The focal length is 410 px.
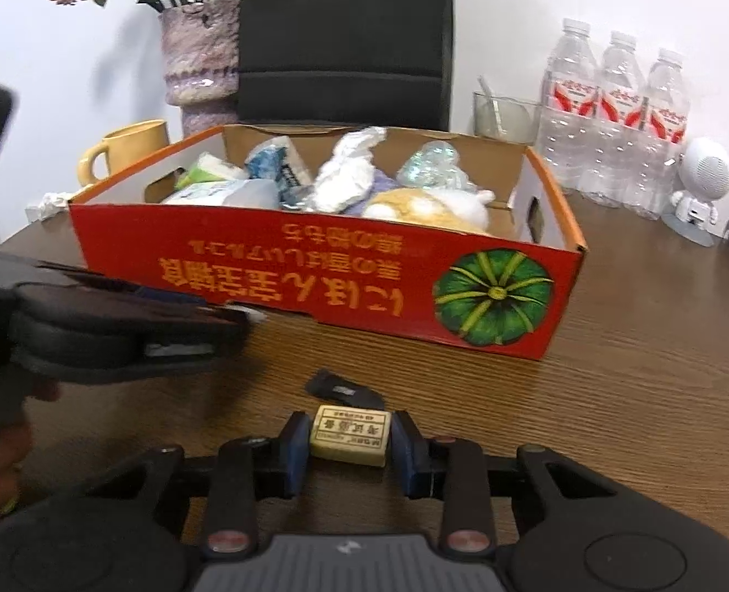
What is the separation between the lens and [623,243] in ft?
1.177

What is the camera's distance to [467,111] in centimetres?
49.5

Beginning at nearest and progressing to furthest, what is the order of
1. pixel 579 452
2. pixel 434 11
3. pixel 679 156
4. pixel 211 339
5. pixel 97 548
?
pixel 97 548
pixel 211 339
pixel 579 452
pixel 434 11
pixel 679 156

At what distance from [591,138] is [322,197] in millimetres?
356

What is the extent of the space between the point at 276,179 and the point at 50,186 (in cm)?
96.1

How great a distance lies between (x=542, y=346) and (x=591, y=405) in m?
0.043

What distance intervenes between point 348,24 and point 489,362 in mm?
384

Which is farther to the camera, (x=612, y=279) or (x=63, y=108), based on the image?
(x=63, y=108)

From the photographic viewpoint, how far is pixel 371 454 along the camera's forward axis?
5.66 inches

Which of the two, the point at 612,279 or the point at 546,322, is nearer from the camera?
the point at 546,322

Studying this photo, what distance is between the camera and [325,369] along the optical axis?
0.668 ft

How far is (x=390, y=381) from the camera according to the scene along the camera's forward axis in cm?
20.1

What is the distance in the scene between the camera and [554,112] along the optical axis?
0.412 meters

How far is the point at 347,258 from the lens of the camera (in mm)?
203

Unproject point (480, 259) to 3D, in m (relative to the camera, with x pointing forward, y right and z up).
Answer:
(0.185, 0.054, 0.017)

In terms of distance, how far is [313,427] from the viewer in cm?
14.4

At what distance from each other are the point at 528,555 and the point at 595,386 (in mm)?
182

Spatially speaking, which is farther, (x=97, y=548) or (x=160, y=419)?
(x=160, y=419)

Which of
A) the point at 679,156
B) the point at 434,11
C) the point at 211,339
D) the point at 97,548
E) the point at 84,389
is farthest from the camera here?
the point at 679,156

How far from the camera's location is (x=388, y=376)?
0.203 meters

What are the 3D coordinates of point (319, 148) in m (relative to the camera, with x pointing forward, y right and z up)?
(0.402, -0.046, 0.153)

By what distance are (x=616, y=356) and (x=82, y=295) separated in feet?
0.899

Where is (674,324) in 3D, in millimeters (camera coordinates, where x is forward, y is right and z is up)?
(248, 239, -17)
